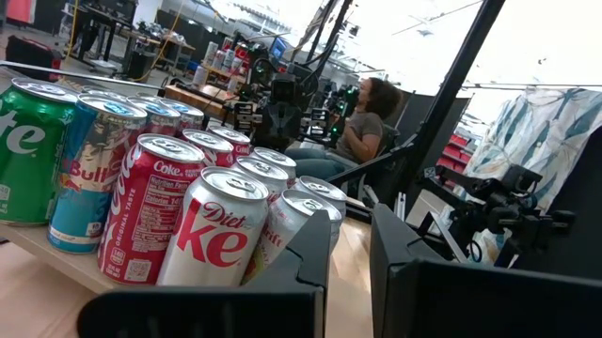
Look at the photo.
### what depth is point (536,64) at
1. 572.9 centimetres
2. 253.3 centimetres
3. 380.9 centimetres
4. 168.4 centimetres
3

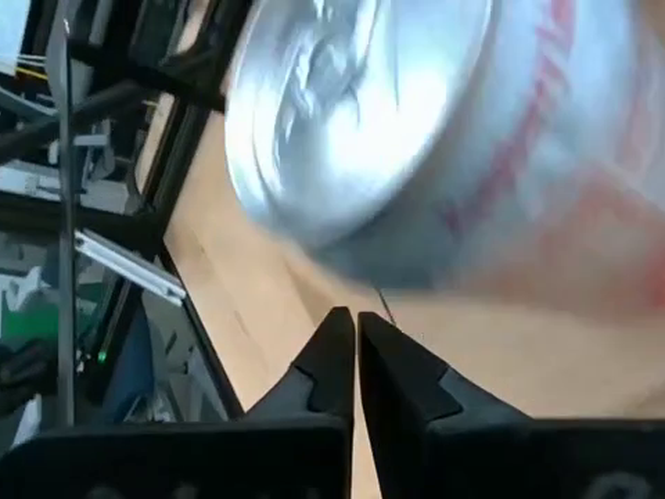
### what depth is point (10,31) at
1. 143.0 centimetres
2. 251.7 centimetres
2

